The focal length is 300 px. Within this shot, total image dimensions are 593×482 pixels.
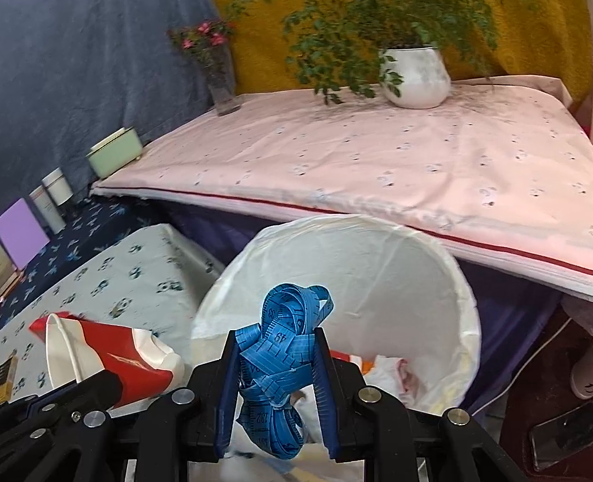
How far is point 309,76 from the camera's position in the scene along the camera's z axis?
1.952 ft

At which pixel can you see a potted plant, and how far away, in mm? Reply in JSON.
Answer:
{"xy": [417, 71], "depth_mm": 496}

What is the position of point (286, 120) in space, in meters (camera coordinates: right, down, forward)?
(-0.021, -0.294, 0.687)

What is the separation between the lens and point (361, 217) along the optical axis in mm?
311

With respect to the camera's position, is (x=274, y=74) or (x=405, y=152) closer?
(x=405, y=152)

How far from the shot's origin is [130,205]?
77.1cm

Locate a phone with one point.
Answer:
(568, 434)

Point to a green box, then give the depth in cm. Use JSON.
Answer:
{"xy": [116, 153], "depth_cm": 83.2}

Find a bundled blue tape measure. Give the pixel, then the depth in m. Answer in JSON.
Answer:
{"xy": [280, 328], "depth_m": 0.109}

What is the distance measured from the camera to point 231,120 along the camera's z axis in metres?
0.91

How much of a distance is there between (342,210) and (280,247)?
81 mm

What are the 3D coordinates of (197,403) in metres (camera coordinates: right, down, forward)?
(-0.027, 0.044, 0.069)

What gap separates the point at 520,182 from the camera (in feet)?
0.91

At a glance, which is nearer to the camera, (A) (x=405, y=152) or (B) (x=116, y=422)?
(B) (x=116, y=422)

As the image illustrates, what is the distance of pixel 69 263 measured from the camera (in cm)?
62.1

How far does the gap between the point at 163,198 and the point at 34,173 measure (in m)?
0.72

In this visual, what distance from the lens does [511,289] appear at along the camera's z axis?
16.11 inches

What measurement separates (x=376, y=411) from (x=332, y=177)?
0.33 metres

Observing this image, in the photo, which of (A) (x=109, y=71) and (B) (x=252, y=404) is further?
(A) (x=109, y=71)

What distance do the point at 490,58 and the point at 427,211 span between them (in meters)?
0.66

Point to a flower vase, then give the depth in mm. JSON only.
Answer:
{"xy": [222, 83], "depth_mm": 1019}

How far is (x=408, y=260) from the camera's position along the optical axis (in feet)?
0.97

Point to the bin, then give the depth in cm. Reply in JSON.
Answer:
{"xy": [371, 280], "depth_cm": 35.2}
